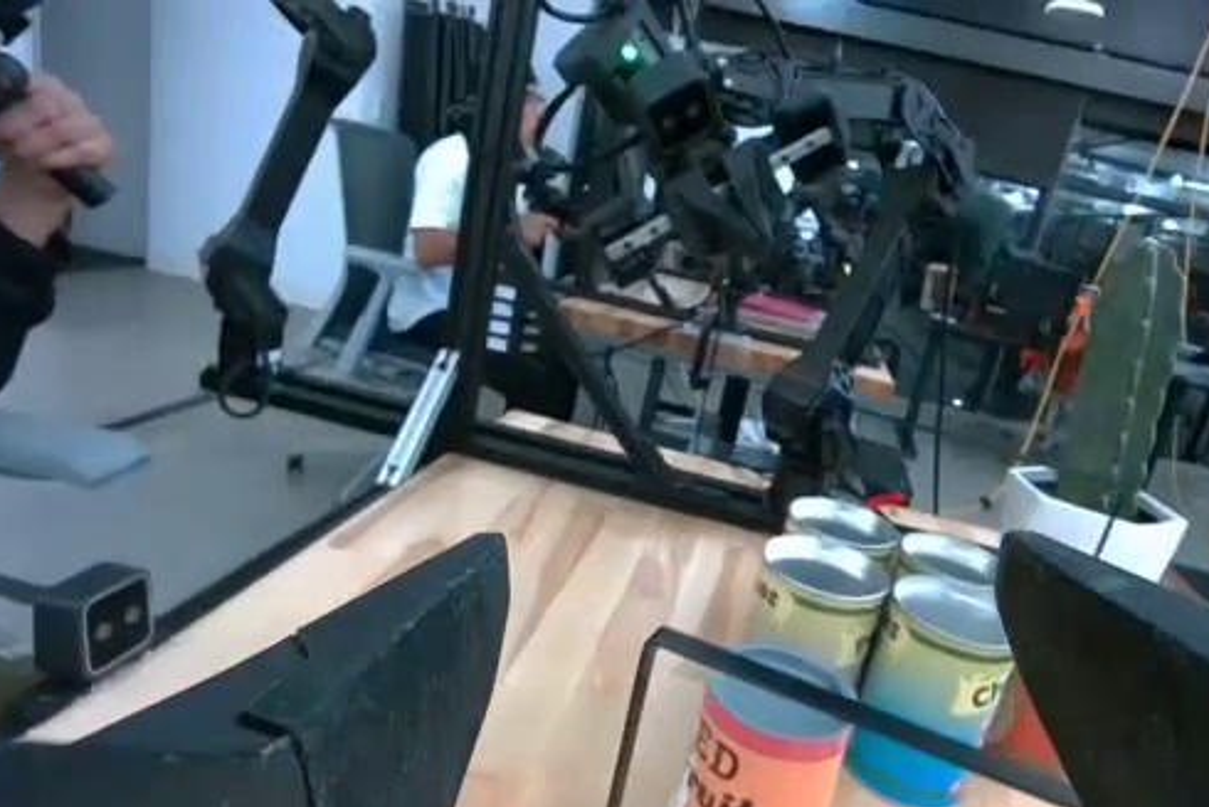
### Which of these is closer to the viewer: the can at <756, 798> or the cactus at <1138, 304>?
The can.

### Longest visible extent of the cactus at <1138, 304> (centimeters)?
20.9 cm.

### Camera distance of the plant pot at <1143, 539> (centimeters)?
62.0 cm.

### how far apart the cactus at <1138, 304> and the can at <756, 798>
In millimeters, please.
495 mm.

